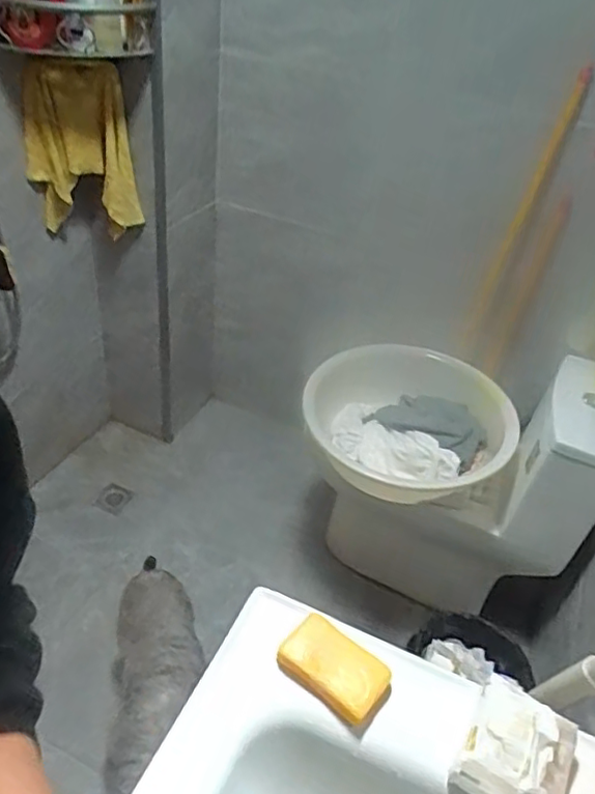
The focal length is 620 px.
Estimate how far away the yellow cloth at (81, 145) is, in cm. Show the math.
Edge pixels: (83, 61), (114, 239)
Actual span: about 43.7 cm
Apparent span = sqrt((114 - 83)^2 + (239 - 61)^2) = 181 px
Distance = focal length * actual span / apparent span = 620 * 43.7 / 181 = 149.7 cm
